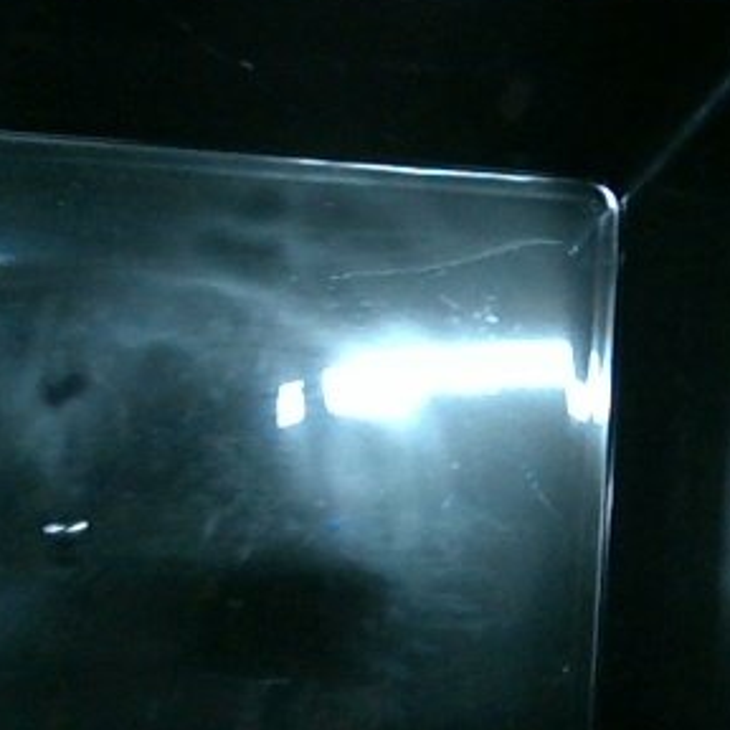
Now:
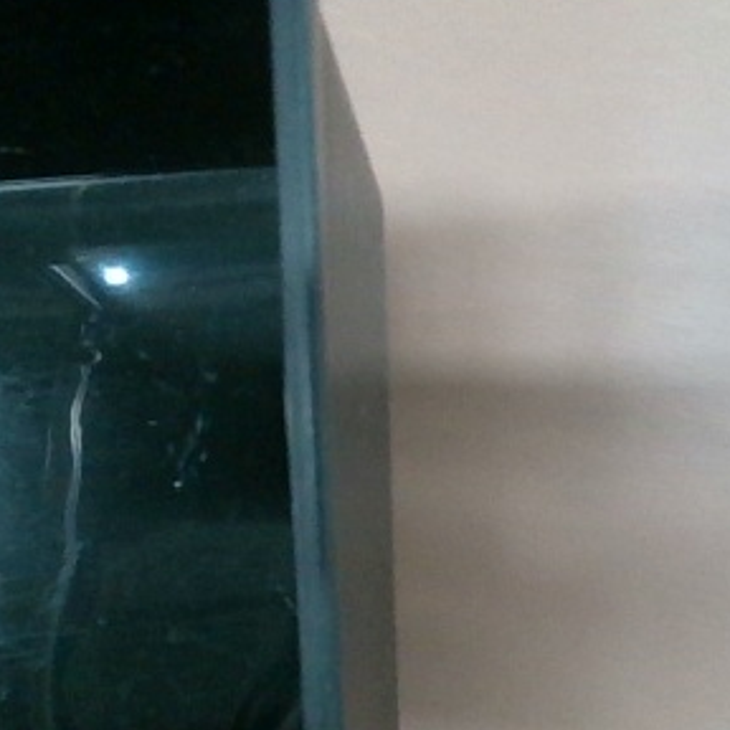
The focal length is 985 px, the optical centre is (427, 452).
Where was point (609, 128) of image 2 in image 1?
out of view
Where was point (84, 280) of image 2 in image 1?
out of view
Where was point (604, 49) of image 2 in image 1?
out of view
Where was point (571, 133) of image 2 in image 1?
out of view
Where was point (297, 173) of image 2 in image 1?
moved
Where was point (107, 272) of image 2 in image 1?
out of view
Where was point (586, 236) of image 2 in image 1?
out of view
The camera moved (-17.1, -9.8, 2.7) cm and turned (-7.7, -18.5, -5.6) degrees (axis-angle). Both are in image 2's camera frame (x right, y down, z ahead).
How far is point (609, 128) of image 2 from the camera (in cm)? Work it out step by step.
Match in image 1: out of view, so can't triangulate
Depth ≈ 26.9 cm
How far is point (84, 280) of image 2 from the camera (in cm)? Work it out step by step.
Match in image 1: out of view, so can't triangulate
Depth ≈ 21.4 cm
